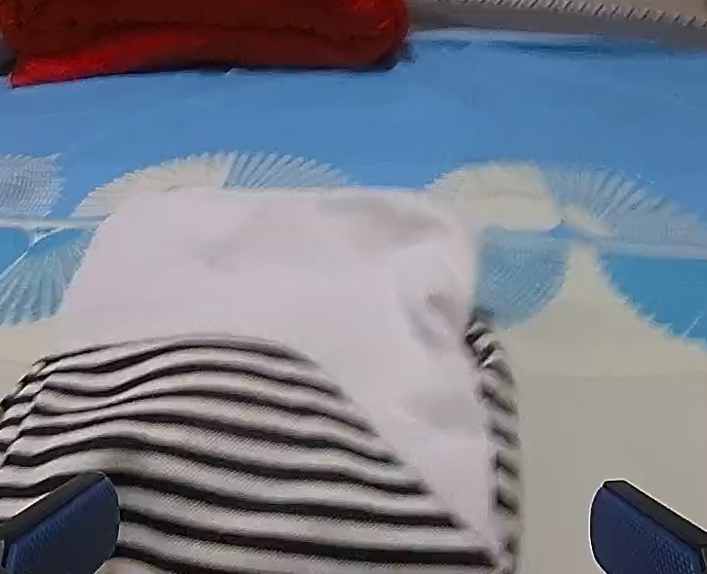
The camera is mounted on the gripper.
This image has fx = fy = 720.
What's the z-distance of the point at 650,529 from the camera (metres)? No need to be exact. roughly 0.10 m
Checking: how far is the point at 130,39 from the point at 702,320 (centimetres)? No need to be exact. roughly 80 cm
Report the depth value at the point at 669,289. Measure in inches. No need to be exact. roughly 20 in
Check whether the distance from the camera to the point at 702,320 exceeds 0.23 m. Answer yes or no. yes
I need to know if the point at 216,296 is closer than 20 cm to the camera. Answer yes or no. no
